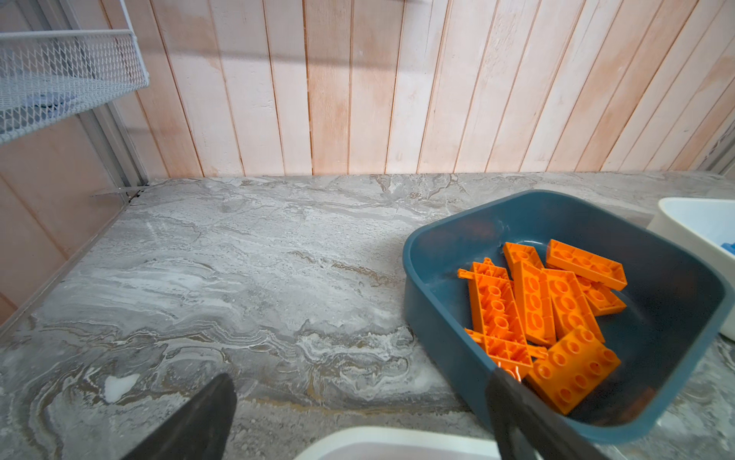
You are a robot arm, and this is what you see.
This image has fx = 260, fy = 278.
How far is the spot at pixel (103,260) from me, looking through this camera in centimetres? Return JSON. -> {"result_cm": 27.0}
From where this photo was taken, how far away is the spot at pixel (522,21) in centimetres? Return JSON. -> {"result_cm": 39.8}
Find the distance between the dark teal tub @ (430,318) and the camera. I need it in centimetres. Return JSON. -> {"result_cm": 17.8}
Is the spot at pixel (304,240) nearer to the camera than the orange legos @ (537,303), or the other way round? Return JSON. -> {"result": "orange legos @ (537,303)"}
